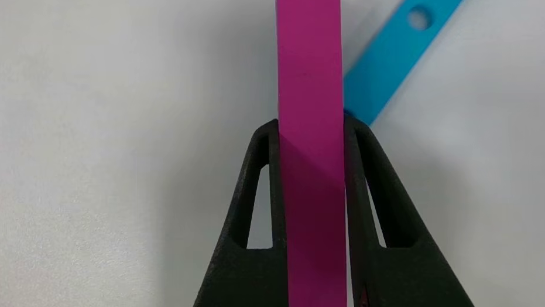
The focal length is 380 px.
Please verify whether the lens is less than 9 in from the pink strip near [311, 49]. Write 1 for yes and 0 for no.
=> 1
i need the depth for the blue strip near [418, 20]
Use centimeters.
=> 14.7 cm
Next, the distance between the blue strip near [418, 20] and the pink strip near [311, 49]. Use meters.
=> 0.058 m
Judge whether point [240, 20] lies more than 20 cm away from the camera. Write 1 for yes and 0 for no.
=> 0
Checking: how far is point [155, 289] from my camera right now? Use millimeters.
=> 136 mm
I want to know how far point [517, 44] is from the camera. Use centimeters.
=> 15.6 cm
